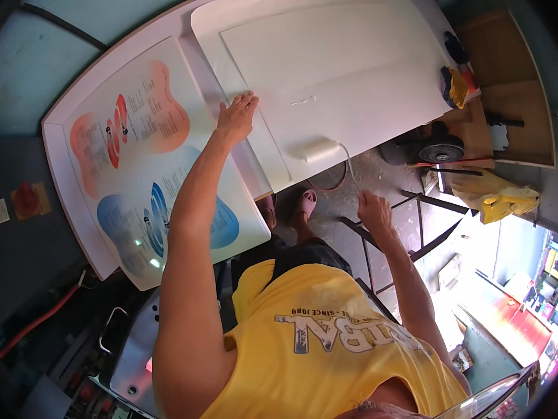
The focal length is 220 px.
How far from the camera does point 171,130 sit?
495mm

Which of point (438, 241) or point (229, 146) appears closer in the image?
point (229, 146)

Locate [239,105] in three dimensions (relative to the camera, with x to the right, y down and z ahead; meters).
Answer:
(-0.095, -0.257, 0.480)

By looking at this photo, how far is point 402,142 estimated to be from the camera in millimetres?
1349

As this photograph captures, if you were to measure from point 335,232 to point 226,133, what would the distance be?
124.4cm

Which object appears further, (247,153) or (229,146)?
(247,153)

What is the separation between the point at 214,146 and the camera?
410mm

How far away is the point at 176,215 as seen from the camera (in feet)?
1.07

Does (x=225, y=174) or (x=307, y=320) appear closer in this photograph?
(x=307, y=320)

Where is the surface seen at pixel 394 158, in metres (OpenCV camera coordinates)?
(0.866, -0.373, 1.406)

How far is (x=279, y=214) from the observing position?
147.7cm

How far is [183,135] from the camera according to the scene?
1.652ft

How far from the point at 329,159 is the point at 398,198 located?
131.0 centimetres

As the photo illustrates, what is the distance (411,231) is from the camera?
1.61m

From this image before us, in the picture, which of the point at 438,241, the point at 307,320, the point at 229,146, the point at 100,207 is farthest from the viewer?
the point at 438,241

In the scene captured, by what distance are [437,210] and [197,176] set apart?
6.870 ft

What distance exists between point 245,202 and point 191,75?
0.40 metres

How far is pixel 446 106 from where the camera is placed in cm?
60.3

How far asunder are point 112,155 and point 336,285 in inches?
27.05

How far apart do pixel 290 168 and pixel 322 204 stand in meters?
0.88

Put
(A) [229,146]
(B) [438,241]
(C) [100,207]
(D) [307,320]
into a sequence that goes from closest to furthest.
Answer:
1. (D) [307,320]
2. (A) [229,146]
3. (C) [100,207]
4. (B) [438,241]

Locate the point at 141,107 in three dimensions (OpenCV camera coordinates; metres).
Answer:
(-0.383, -0.286, 0.460)

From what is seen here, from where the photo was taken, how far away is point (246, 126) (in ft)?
1.54
